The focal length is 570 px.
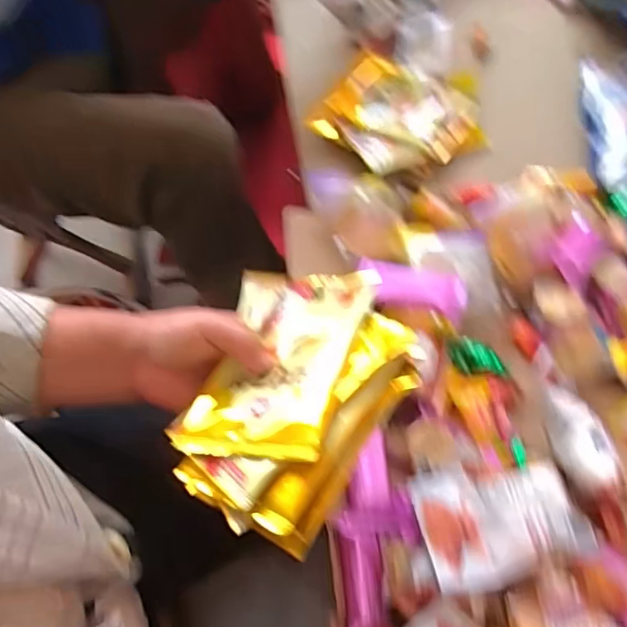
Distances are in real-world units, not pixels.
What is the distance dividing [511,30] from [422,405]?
21.39 inches

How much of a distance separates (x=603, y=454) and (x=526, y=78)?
0.540 metres

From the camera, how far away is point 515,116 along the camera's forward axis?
0.783m

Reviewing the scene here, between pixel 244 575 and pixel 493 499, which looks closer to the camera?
pixel 493 499

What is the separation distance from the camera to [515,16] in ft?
2.589

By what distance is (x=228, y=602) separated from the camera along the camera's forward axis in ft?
2.728

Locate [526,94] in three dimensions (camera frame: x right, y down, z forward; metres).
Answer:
(0.270, -0.270, 0.776)

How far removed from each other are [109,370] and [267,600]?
579mm

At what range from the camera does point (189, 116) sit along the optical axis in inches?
27.74

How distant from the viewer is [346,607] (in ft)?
1.281

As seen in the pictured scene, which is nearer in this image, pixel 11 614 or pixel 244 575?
pixel 11 614

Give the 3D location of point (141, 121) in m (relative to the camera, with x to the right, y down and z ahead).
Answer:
(-0.207, -0.221, 0.709)

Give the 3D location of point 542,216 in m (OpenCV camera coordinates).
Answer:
(0.235, -0.094, 0.613)

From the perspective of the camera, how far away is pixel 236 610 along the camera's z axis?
82.3cm

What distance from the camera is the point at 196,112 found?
2.327 ft

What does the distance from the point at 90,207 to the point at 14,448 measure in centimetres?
61.0

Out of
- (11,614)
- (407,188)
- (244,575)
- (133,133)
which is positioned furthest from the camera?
(244,575)

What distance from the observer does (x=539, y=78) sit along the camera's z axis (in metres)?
0.768

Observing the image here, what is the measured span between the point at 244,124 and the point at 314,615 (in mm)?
882

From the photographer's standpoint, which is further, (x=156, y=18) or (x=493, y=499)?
(x=156, y=18)

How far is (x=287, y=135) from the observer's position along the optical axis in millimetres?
1080

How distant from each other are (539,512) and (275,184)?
2.753ft

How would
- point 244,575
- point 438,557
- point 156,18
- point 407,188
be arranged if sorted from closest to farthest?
point 438,557
point 407,188
point 244,575
point 156,18
